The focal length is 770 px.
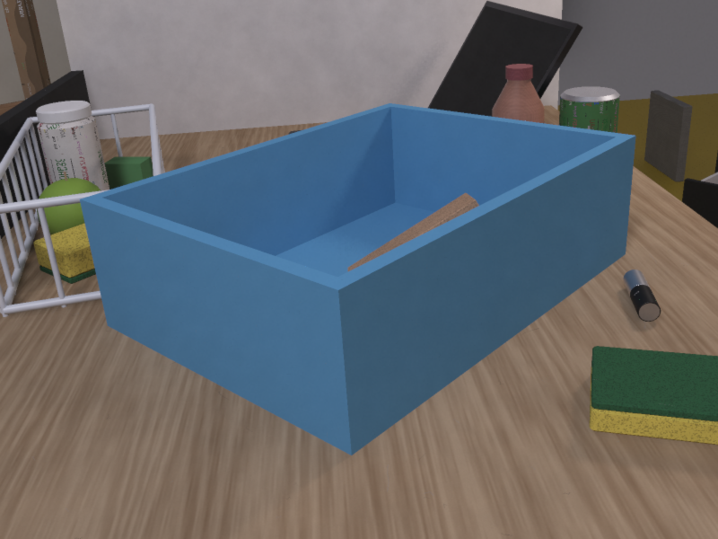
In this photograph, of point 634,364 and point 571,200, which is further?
point 571,200

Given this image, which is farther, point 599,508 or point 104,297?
point 104,297

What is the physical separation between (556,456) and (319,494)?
5.98 inches

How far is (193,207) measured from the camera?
0.718 metres

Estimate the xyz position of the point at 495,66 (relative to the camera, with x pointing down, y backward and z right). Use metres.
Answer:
(-0.288, -1.097, 0.194)

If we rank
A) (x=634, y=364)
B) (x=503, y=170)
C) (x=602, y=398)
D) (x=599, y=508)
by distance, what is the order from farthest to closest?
(x=503, y=170) > (x=634, y=364) > (x=602, y=398) > (x=599, y=508)

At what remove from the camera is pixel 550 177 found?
0.622m

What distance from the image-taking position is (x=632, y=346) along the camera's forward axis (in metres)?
0.607

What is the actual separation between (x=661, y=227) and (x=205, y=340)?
0.509 m

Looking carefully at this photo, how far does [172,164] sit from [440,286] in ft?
2.405

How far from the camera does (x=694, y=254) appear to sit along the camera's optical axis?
2.482 ft

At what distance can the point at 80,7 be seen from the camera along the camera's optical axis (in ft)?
4.103

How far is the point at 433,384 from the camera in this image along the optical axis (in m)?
0.558

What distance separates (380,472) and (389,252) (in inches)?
5.48

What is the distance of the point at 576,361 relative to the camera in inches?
23.31

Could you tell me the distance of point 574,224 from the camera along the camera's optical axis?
66.7 centimetres

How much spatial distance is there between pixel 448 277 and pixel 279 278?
0.402ft

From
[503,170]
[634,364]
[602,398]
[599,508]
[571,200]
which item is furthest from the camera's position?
[503,170]

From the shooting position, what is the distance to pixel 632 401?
500 millimetres

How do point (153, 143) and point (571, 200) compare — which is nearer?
point (571, 200)

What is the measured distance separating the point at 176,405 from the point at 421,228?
25.3 centimetres

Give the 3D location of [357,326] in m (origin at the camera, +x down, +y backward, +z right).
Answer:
(0.035, -0.477, -0.001)

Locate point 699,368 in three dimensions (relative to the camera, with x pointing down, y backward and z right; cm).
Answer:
(6.8, -52.9, 23.3)
